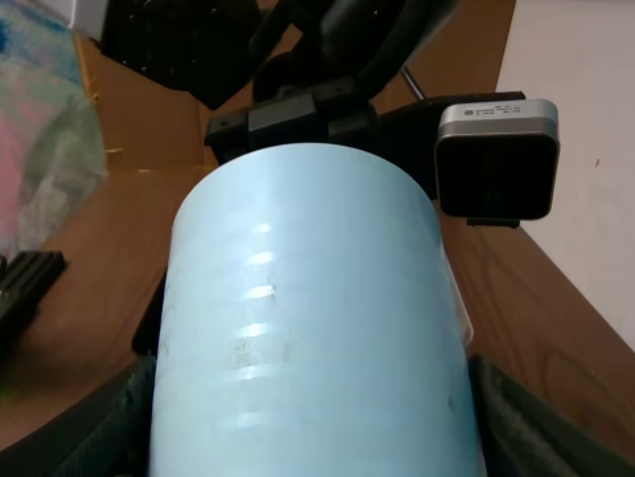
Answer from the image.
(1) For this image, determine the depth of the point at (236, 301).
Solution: That's 8.1 centimetres.
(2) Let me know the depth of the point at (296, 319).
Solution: 7.6 centimetres or so.
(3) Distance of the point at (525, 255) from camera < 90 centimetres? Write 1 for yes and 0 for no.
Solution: 1
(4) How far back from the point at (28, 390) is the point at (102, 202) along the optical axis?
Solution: Around 36.4 centimetres, I think.
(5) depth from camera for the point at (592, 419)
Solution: Maybe 42.8 centimetres.
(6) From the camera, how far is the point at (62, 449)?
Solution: Roughly 6.7 centimetres.
